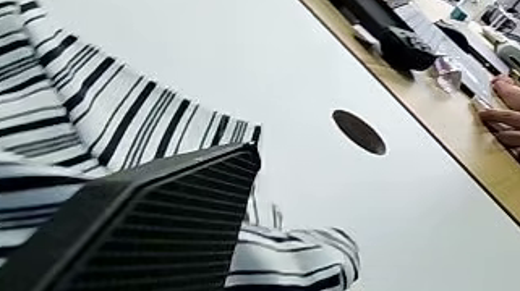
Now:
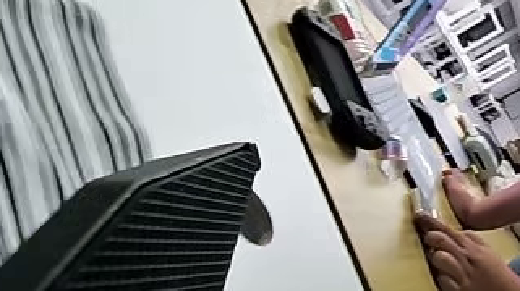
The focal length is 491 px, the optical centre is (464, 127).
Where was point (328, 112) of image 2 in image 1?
[375, 43]
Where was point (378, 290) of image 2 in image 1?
[483, 179]
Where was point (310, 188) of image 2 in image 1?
[394, 107]
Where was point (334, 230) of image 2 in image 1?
[429, 138]
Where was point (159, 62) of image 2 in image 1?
[227, 28]
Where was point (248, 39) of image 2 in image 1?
out of view
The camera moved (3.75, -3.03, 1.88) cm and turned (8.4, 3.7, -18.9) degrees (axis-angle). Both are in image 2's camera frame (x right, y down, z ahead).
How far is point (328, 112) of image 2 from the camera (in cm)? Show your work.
Same point in image 1: (375, 43)
Lens distortion: small
Without the rotation = (375, 43) rotated by (-8.4, -3.7, 18.9) degrees = (365, 85)
Shift in x = 365 − 328 = 37 px
Pixels from centre = 365 − 464 = -99 px
Depth = (focal length × move right − pixels from centre × move ahead) ÷ shift = (491 × 3.75 − (-99) × 1.88) ÷ 37 = (1841.25 − (-186.12)) ÷ 37 = 2027.37 ÷ 37 = 54.8 cm
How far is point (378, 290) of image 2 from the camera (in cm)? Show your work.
Same point in image 1: (483, 179)
Lens distortion: small
Without the rotation = (483, 179) rotated by (-8.4, -3.7, 18.9) degrees = (422, 250)
Shift in x = 422 − 378 = 44 px
Pixels from centre = 422 − 464 = -42 px
Depth = (focal length × move right − pixels from centre × move ahead) ÷ shift = (491 × 3.75 − (-42) × 1.88) ÷ 44 = (1841.25 − (-78.96)) ÷ 44 = 1920.21 ÷ 44 = 43.6 cm
